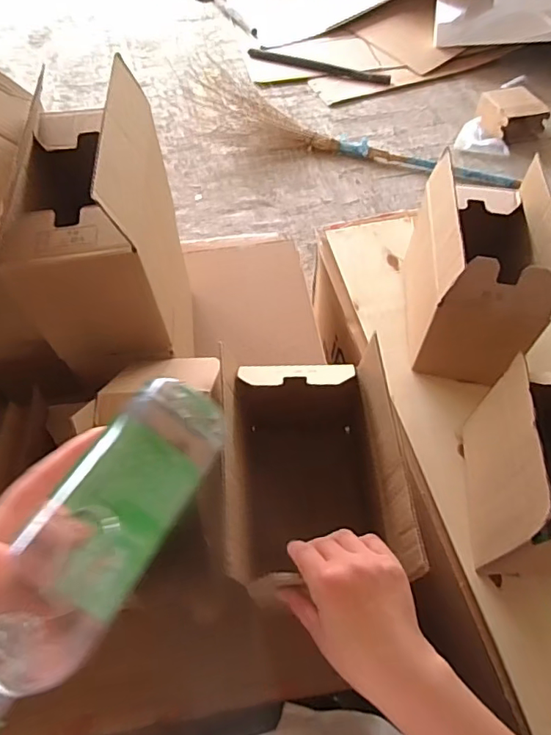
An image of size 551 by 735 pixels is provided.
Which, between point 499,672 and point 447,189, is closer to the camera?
point 499,672

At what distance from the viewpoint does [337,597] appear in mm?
359

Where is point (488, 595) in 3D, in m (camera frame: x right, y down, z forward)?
(0.244, 0.260, 0.598)

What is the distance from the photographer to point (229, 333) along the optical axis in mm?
817

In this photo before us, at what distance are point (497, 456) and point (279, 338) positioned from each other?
0.356 m

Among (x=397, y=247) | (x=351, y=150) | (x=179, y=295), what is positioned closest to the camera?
(x=179, y=295)

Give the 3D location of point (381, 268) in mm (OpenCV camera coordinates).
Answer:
(181, -171, 885)

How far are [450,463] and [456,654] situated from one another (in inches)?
8.88

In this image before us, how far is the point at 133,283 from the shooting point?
507 mm

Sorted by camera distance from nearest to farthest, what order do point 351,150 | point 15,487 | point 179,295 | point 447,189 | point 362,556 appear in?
point 15,487 < point 362,556 < point 447,189 < point 179,295 < point 351,150

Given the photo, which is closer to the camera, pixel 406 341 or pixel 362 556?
pixel 362 556

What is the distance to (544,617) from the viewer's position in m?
0.589

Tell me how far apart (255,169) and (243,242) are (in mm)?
1631

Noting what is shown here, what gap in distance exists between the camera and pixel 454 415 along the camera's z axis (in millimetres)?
740

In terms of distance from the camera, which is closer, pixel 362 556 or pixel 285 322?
pixel 362 556

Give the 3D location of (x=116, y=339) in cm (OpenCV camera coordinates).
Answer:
(-18.3, -3.3, 58.7)

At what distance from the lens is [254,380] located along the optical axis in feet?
1.708

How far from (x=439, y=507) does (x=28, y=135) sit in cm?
65.0

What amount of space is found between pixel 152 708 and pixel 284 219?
1958 mm

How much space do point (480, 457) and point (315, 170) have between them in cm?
204.7

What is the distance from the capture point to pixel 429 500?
0.669 meters

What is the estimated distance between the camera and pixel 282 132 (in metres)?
2.489

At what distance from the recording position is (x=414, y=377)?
2.509ft
